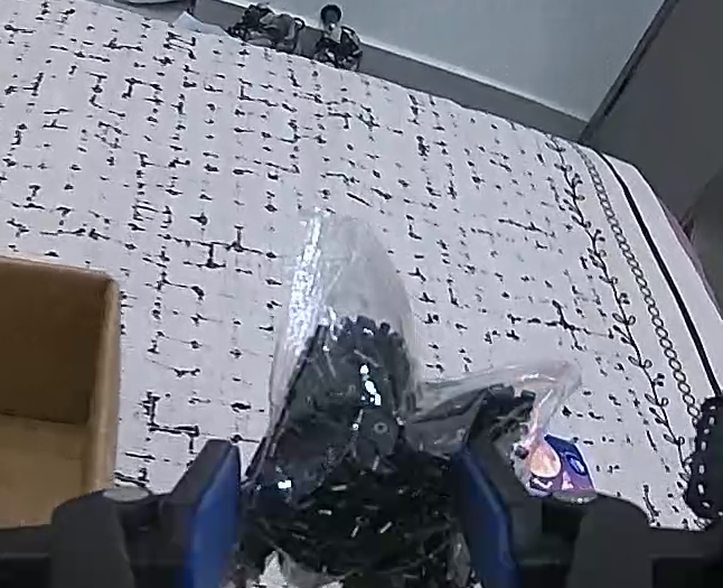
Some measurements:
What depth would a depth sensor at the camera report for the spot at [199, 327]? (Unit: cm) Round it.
~43 centimetres.
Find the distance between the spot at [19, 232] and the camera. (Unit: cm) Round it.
~43 centimetres.
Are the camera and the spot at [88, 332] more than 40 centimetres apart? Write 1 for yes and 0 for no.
0
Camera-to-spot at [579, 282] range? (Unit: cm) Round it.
~60 centimetres.
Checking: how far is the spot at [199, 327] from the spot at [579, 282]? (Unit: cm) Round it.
~30 centimetres.
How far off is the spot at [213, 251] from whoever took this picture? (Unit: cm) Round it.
~48 centimetres.
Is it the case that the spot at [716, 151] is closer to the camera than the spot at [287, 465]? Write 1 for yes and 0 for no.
0
